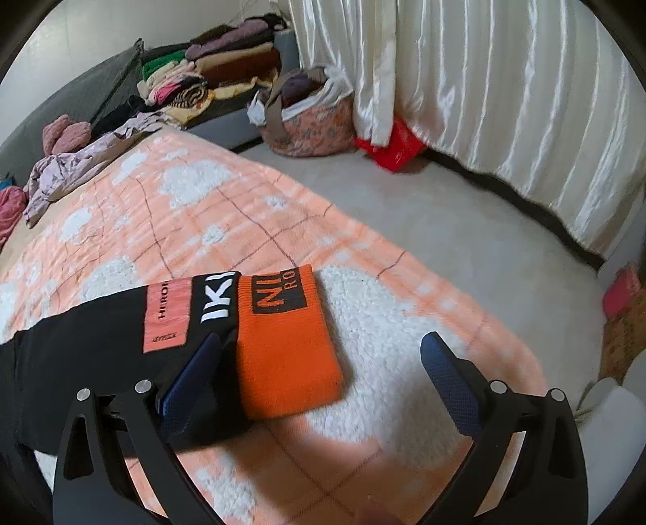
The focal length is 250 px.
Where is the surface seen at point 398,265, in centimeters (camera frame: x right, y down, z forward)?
(5.3, 0.0, 16.3)

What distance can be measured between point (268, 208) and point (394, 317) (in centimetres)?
13.7

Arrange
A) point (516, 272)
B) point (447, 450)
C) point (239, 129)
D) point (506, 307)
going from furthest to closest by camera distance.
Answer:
point (239, 129) > point (516, 272) > point (506, 307) > point (447, 450)

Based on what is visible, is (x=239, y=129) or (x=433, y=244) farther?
(x=239, y=129)

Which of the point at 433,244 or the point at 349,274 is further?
the point at 433,244

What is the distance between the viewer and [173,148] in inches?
15.17

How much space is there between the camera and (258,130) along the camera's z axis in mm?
1207

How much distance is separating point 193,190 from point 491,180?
1.332 meters

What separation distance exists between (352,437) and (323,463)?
2.0cm

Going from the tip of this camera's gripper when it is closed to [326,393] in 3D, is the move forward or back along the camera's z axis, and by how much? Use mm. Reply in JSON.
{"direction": "back", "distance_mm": 24}

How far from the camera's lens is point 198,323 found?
0.432 ft

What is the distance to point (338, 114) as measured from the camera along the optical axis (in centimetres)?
104.1

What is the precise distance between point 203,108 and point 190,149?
105.8 centimetres

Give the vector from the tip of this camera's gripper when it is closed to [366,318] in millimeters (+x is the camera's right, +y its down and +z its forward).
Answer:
(25, -6, 10)

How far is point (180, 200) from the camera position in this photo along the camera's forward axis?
23.2cm

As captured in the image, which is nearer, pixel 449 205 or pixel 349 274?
pixel 349 274

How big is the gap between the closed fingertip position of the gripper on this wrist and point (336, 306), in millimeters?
22

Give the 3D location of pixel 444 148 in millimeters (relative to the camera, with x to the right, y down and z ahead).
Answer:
(609, -578, 1016)

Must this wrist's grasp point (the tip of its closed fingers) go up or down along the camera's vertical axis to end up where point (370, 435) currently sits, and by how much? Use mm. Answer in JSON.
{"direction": "down", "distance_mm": 46}

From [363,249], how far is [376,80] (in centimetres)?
107.7

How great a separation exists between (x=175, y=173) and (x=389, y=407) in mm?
363

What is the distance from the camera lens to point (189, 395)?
7.2 cm

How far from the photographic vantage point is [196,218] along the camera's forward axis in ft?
0.666

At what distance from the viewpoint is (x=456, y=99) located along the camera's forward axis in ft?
2.596

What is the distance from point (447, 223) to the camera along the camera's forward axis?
92.9 centimetres

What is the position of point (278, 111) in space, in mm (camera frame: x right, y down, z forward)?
(-211, -760, 1042)

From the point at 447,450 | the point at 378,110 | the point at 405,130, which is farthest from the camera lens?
the point at 405,130
